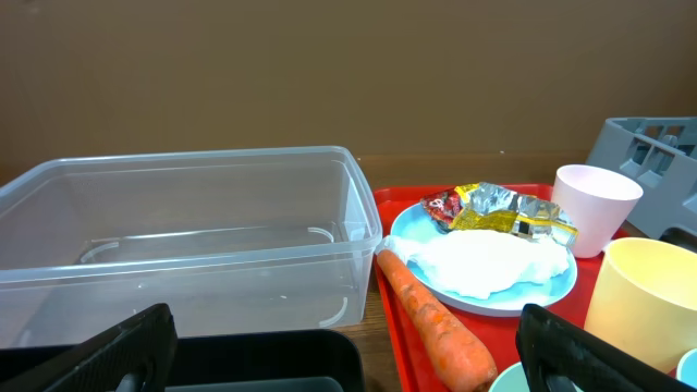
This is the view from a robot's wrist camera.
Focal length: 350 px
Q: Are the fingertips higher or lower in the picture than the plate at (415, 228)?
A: Lower.
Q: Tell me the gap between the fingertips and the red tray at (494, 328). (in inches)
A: 10
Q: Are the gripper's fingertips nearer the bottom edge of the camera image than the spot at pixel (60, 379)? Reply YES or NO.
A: NO.
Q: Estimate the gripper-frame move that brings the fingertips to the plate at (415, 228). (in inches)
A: right 3; down 6; forward 11
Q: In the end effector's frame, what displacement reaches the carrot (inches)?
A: right 3; down 5; forward 4
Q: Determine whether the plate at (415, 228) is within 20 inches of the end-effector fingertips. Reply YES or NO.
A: YES.
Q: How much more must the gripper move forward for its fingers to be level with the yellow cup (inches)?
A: 4
